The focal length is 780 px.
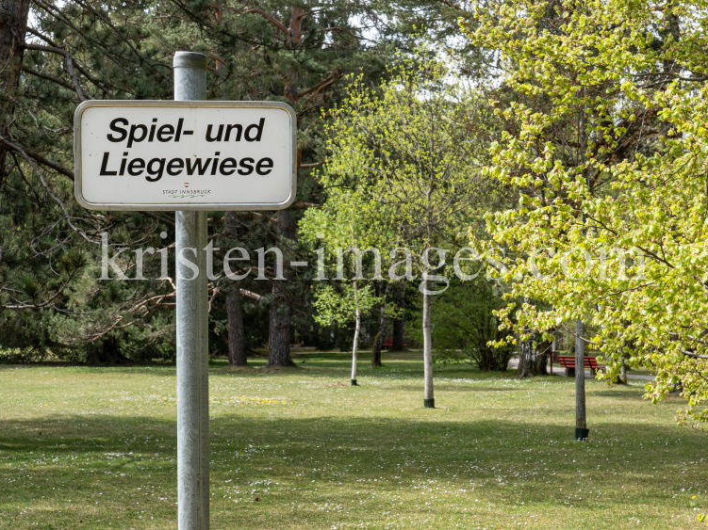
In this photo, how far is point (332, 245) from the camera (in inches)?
893

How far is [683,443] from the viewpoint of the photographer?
12.4m

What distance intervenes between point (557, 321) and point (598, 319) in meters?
0.26

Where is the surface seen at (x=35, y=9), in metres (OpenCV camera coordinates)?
(-4.95, -3.97, 12.28)

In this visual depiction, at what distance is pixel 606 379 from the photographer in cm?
578

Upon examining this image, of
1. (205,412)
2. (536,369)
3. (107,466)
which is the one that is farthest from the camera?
(536,369)

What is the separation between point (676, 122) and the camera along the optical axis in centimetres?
508

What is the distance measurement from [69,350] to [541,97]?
2834cm

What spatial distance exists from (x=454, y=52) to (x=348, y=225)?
6166 millimetres

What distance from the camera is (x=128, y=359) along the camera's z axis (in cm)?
3775

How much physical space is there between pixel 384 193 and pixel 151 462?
32.8ft

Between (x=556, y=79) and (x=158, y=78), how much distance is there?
6877mm

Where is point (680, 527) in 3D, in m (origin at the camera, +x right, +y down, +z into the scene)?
(2.90, 2.34, 6.91)

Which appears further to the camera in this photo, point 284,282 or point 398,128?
point 284,282

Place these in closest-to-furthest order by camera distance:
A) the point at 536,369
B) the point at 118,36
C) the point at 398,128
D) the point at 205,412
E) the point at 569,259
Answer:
the point at 205,412
the point at 569,259
the point at 118,36
the point at 398,128
the point at 536,369

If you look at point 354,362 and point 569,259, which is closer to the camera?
point 569,259

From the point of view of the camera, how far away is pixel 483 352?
1187 inches

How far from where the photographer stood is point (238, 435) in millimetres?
13101

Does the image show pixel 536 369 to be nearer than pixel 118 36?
No

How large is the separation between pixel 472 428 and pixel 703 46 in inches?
330

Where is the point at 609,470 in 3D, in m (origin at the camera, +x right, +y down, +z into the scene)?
(3.24, 2.61, 9.87)

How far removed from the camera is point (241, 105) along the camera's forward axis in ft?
6.19

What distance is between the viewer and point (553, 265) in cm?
494
